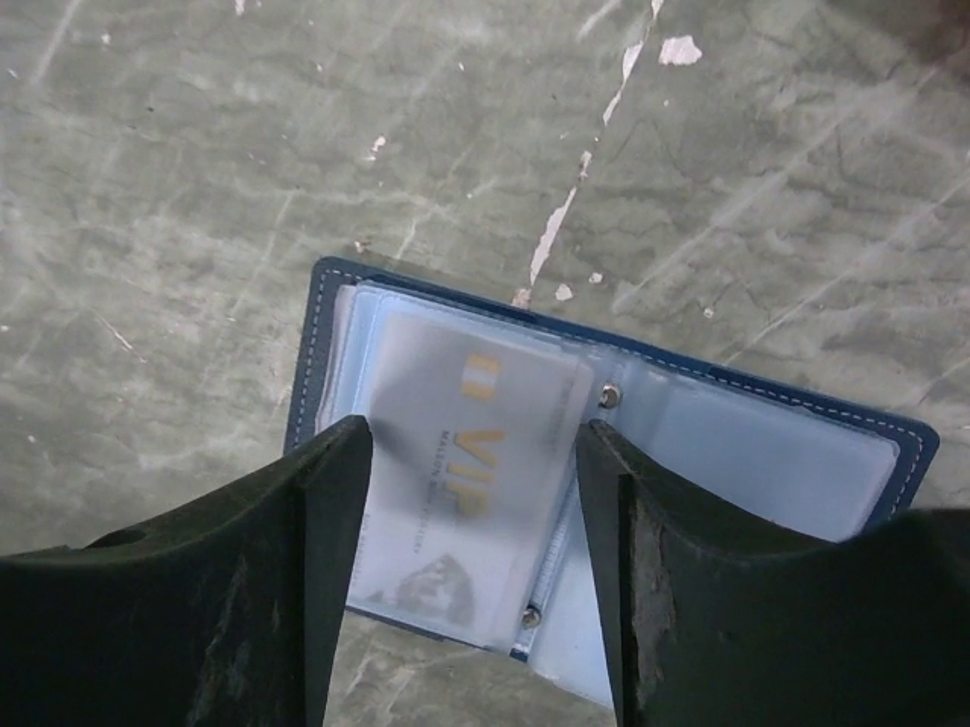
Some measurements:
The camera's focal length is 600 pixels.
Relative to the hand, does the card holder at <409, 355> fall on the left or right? left
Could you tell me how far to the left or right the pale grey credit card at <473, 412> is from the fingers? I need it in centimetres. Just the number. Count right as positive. -0.3
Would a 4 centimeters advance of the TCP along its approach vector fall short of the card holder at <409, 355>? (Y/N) N
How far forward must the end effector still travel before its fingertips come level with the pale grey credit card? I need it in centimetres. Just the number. 0.7
